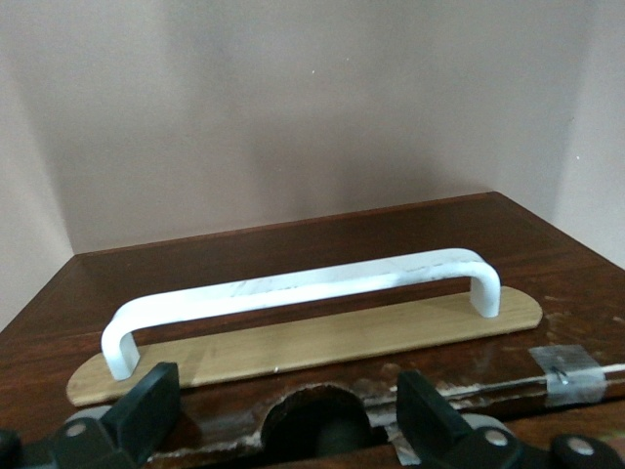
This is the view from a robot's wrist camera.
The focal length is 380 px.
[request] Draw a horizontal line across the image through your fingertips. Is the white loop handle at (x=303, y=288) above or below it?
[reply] Above
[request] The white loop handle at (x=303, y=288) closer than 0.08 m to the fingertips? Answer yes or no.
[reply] Yes
